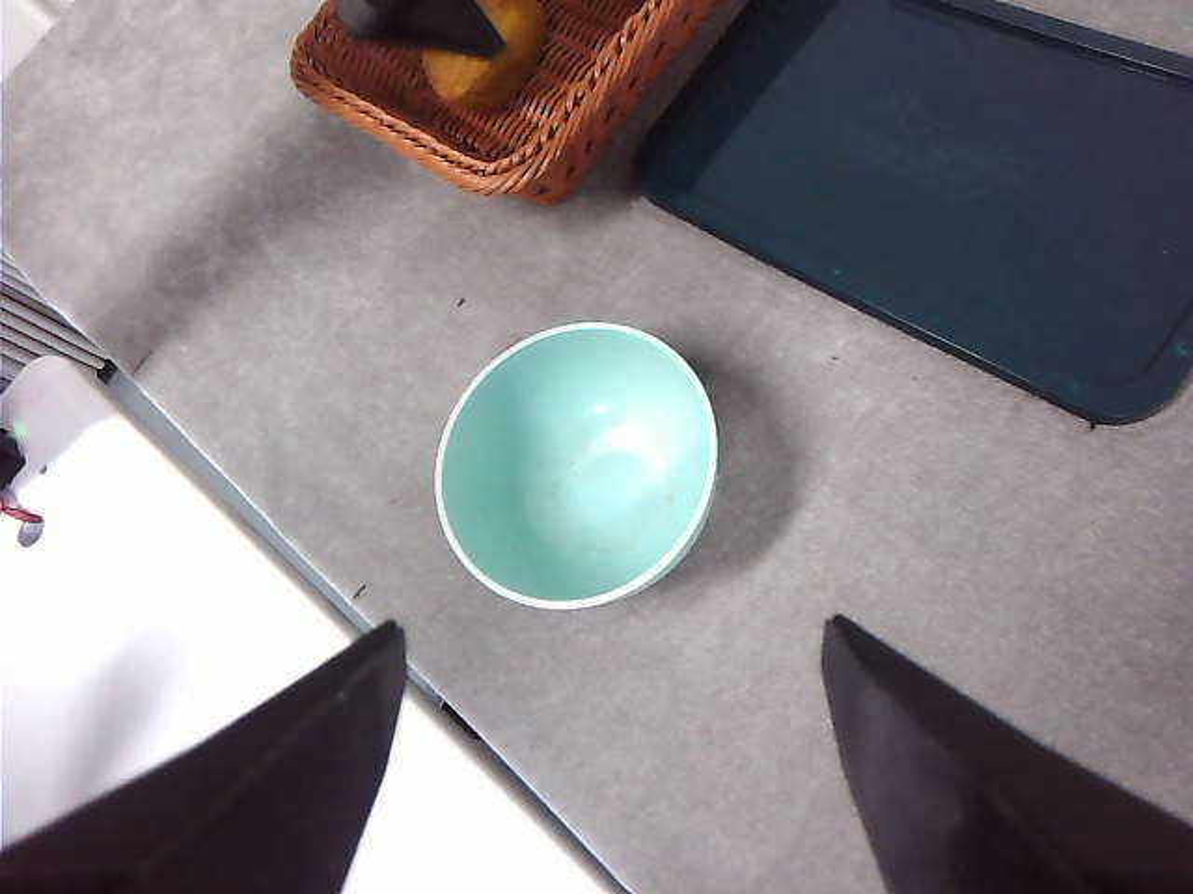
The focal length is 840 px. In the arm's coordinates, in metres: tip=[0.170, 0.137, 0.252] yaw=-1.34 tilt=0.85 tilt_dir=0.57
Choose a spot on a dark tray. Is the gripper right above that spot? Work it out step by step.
Dark tray: at (932, 179)
Spot straight below the gripper: (815, 753)
Offset right in the image ≈ 0.074 m
Offset up in the image ≈ 0.241 m
Image right, in the arm's axes = (cos(yaw), sin(yaw)) = (cos(-1.34), sin(-1.34)) = (0.229, -0.973)
Image up, in the arm's axes = (-sin(yaw), cos(yaw)) = (0.973, 0.229)
Move = offset right × image right + offset up × image up = 0.074 × (0.229, -0.973) + 0.241 × (0.973, 0.229) = (0.251, -0.017) m
Goal = tip + move = (0.170, 0.137) + (0.251, -0.017) = (0.421, 0.120) m
Distance to move = √(0.251² + (-0.017)²) = 0.252 m
Lined up (within 0.02 m)? 0.252 ≥ 0.02, so no
